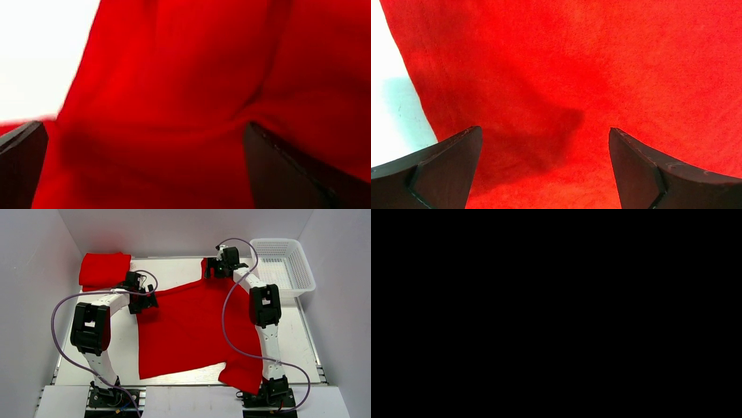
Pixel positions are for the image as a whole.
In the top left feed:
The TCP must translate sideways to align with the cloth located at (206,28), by 1 inch right.
